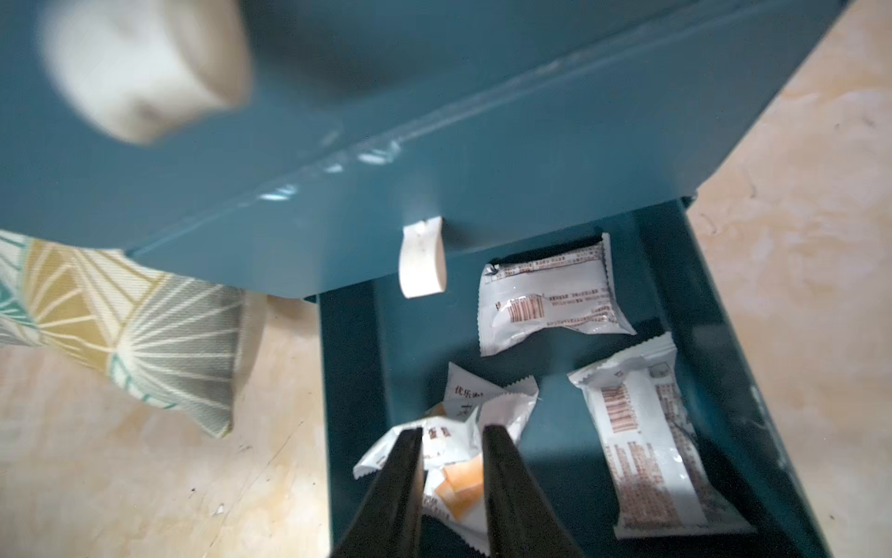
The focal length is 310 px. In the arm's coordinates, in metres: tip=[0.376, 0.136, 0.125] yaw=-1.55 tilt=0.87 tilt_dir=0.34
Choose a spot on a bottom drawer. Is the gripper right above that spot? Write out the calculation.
Bottom drawer: pixel (391, 340)
Where the gripper would land: (511, 425)
Error right in the image ~ -0.083 m
Error up in the image ~ 0.050 m
Image right, in the arm's axes = (cos(yaw), sin(yaw)) = (cos(-1.55), sin(-1.55)) = (0.021, -1.000)
Image up, in the arm's axes = (-sin(yaw), cos(yaw)) = (1.000, 0.021)
Move = error right * image right + error up * image up = -0.083 * (0.021, -1.000) + 0.050 * (1.000, 0.021) = (0.048, 0.084) m
New position = tip + move = (0.376, 0.136) + (0.048, 0.084) = (0.424, 0.220) m
Length of the move = sqrt(0.048**2 + 0.084**2) = 0.097 m
Lined up (within 0.02 m)? 0.097 >= 0.02, so no
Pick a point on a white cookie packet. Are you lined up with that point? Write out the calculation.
White cookie packet: pixel (555, 291)
Where the gripper would land: (511, 425)
Error right in the image ~ 0.033 m
Error up in the image ~ 0.069 m
Image right, in the arm's axes = (cos(yaw), sin(yaw)) = (cos(-1.55), sin(-1.55)) = (0.021, -1.000)
Image up, in the arm's axes = (-sin(yaw), cos(yaw)) = (1.000, 0.021)
Move = error right * image right + error up * image up = 0.033 * (0.021, -1.000) + 0.069 * (1.000, 0.021) = (0.070, -0.032) m
New position = tip + move = (0.376, 0.136) + (0.070, -0.032) = (0.446, 0.104) m
Length of the move = sqrt(0.070**2 + (-0.032)**2) = 0.077 m
Lined up (within 0.02 m)? 0.077 >= 0.02, so no
